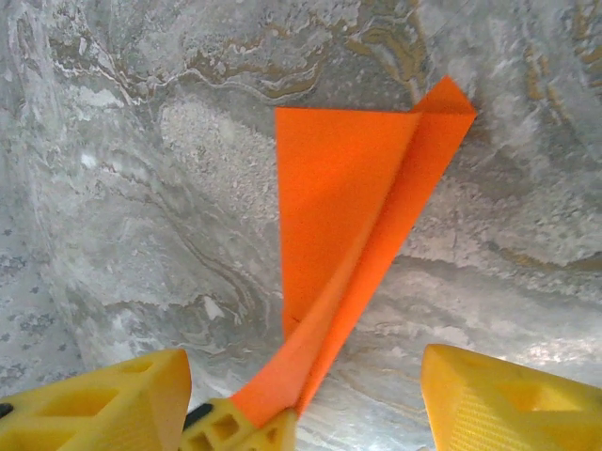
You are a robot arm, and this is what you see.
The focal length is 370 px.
**Tell me how far into the scene the surface at 534,370 sits, measured from the camera. (in cm)**
7.4 cm

**Can you tell if the surface at 533,178 is closer to the camera than the paper @ 347,207? (yes/no)**
Yes

**What's the depth of the surface at 425,98 in this frame? (in cm)**
11.3 cm

**In this picture, how far from the camera is the surface at 141,334? (in cm)**
37.0 cm

